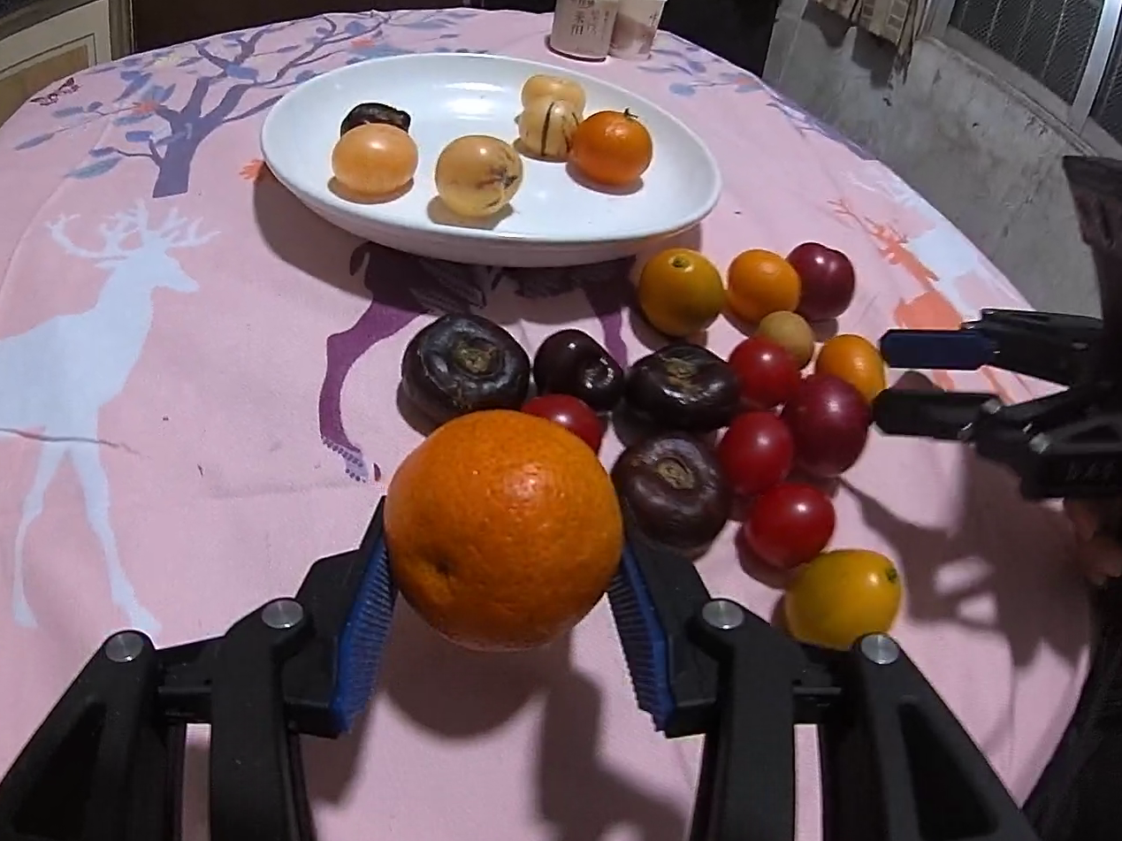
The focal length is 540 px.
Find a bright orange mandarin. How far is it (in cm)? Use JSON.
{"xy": [500, 511], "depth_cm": 8.8}
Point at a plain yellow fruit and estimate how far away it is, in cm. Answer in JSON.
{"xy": [844, 595], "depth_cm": 12.3}
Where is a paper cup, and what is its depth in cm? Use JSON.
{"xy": [638, 16], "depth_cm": 49.2}
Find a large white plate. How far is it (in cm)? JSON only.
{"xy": [560, 211], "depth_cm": 27.3}
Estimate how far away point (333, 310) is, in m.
0.21
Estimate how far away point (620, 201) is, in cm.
28.7
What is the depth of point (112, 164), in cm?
28.3
